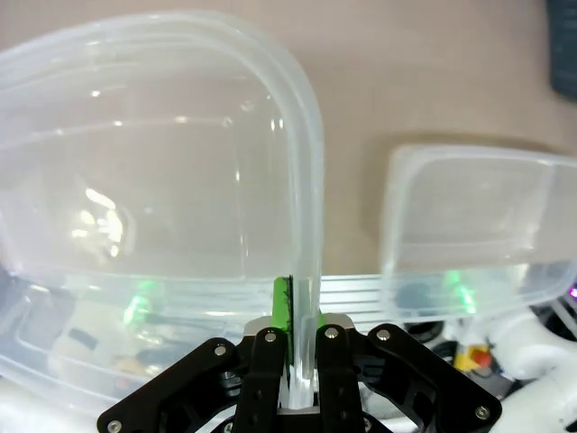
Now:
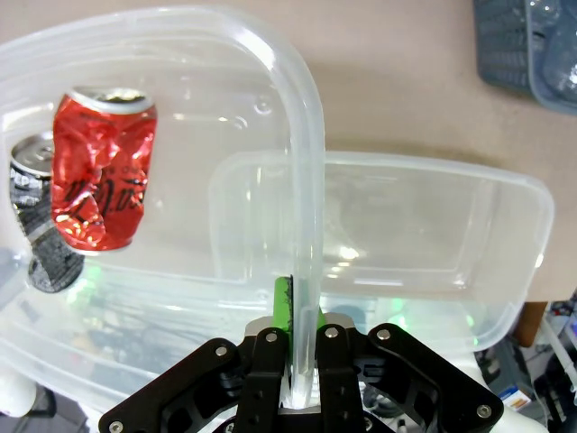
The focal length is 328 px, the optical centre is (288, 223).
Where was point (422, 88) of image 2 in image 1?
[512, 94]
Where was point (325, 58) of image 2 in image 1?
[448, 65]
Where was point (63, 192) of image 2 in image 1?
moved
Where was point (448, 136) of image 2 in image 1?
[527, 131]
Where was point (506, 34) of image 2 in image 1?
out of view
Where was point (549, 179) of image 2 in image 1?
out of view
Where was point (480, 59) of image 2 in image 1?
[548, 71]
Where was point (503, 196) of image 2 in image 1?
[557, 175]
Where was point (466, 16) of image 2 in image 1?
[538, 37]
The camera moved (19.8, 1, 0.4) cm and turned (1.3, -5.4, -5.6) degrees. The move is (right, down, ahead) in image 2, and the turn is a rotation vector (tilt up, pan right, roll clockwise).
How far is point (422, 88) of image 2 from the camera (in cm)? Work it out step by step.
In image 1: (512, 94)
Lens distortion: too large to triangulate
Depth ≈ 30.3 cm
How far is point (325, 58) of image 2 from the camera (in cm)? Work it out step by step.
In image 1: (448, 65)
Lens distortion: too large to triangulate
Depth ≈ 30.3 cm
